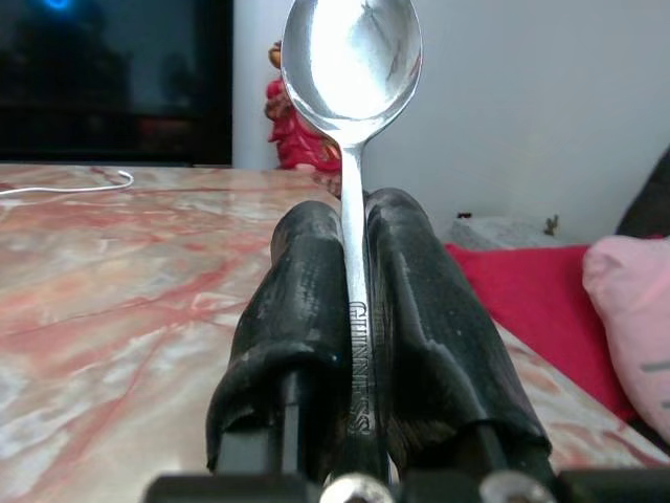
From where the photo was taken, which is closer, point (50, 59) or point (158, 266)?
point (158, 266)

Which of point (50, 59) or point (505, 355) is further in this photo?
point (50, 59)

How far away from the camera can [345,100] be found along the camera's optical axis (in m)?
0.114

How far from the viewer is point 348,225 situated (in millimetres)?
95

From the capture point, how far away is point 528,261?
822mm

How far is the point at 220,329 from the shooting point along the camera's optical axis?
1.108ft

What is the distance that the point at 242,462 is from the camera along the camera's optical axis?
62mm

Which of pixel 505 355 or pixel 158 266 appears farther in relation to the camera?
pixel 158 266

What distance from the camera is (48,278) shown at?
1.234 ft

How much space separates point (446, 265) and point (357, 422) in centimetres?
3.0

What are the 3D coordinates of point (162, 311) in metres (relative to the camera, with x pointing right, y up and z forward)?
(-0.144, -0.053, 0.349)

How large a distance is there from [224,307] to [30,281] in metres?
0.174

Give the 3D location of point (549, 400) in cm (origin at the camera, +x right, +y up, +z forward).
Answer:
(16.3, -11.6, 31.6)

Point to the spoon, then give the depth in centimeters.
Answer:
(353, 63), 11.5 centimeters

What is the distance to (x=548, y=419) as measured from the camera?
29.6cm

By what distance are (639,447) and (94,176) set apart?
760mm

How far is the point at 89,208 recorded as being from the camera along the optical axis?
545 millimetres

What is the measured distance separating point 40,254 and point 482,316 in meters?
0.468
